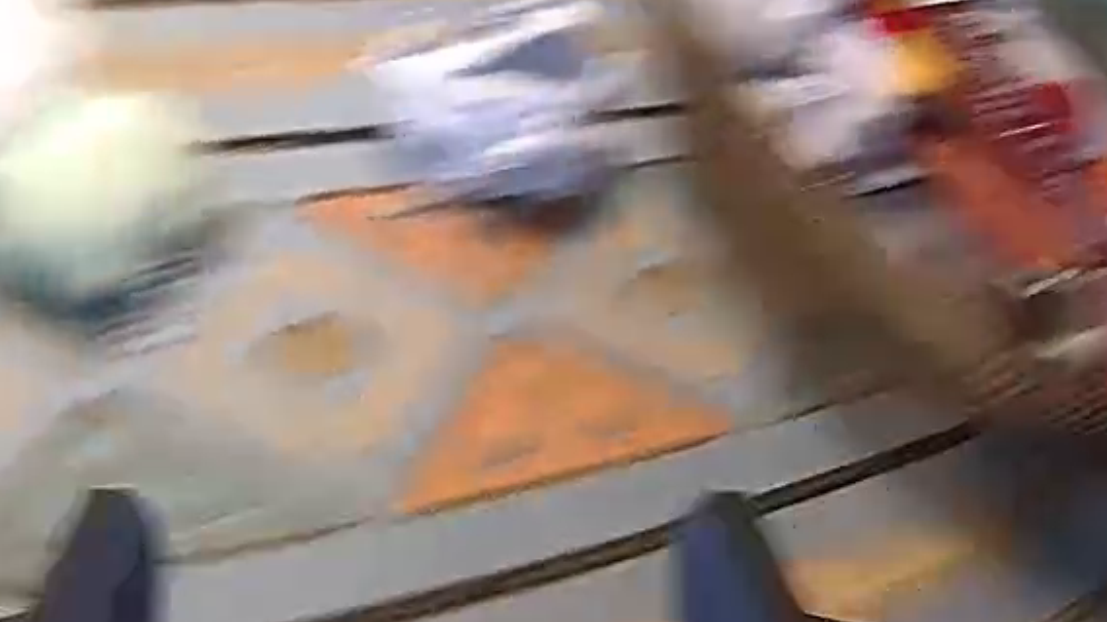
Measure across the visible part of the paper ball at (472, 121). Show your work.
Real size: about 6.0 cm
Edges: (388, 138), (617, 92)
Apparent size = sqrt((617 - 388)^2 + (138 - 92)^2) = 234 px
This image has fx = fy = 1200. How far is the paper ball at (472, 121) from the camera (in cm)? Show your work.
Distance from the camera = focal length * real size / apparent size = 1200 * 6.0 / 234 = 30.8 cm
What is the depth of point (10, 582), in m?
0.208
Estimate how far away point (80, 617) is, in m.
0.092
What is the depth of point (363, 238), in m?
0.295
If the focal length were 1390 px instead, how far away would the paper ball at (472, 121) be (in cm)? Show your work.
Distance from the camera = focal length * real size / apparent size = 1390 * 6.0 / 234 = 35.6 cm
